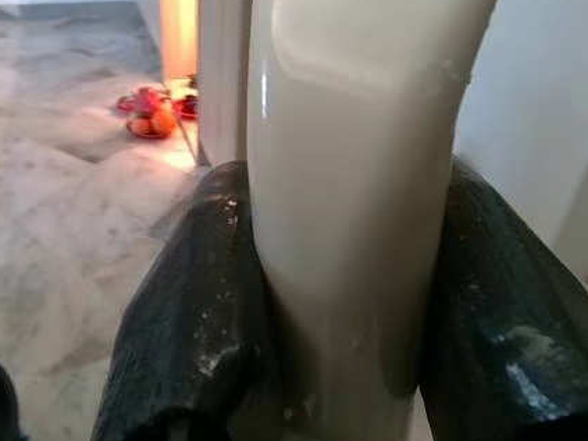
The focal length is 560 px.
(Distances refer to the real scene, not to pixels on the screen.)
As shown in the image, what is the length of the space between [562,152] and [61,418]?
3.043ft

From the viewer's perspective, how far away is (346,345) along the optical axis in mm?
65

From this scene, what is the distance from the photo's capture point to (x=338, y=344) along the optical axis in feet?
0.212

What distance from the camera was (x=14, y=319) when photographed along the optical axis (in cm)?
108.4

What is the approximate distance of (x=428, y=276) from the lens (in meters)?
0.064

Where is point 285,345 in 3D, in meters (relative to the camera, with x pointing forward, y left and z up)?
(0.067, 0.001, -0.014)

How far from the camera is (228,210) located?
0.211ft

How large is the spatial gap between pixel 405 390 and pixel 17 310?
3.879ft

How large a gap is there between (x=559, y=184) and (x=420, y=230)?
100.1cm

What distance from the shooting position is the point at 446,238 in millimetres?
63

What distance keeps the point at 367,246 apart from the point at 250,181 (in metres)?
0.015

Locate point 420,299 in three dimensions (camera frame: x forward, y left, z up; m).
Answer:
(0.065, -0.014, -0.009)

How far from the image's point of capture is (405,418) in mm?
79

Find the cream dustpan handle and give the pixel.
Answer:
[350, 109]

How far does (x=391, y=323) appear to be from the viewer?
0.210 feet
